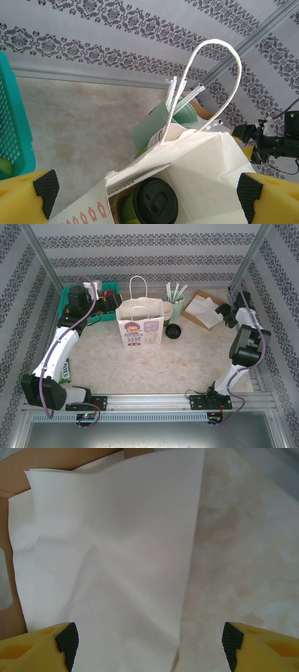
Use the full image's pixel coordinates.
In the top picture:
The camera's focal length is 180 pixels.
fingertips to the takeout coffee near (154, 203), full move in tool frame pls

The fingertips need to go 1.2 cm right, 20.2 cm down and 14.3 cm forward.

